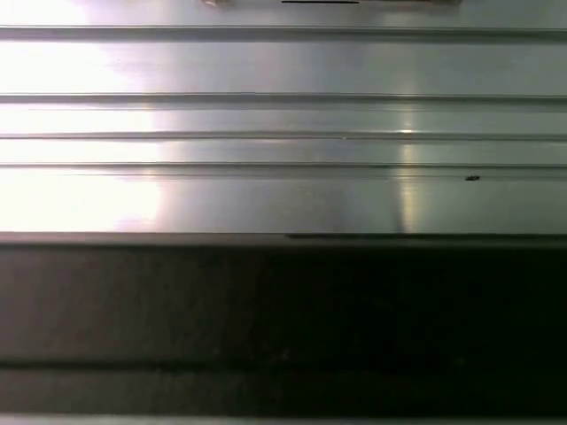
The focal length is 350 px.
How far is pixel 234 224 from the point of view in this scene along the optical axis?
0.21m

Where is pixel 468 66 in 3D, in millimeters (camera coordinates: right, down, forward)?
(108, -86, 201)

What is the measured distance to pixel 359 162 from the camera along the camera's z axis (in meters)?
0.20

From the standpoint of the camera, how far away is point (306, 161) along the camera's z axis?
0.20m

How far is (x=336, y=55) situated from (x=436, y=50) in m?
0.06

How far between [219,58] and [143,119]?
56mm

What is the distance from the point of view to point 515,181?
0.673 feet

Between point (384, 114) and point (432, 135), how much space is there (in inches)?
1.20

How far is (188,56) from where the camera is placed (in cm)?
20.0

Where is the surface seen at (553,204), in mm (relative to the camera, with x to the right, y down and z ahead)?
(161, -7, 205)

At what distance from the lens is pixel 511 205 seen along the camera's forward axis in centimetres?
20.6

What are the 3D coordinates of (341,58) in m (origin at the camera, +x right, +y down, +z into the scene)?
(0.034, -0.090, 0.200)

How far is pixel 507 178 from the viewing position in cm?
20.5

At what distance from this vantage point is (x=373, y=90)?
200 mm

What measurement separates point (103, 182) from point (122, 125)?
3.6 cm

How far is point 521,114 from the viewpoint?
20.2cm

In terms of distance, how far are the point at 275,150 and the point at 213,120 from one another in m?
0.04

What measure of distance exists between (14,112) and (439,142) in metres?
0.25
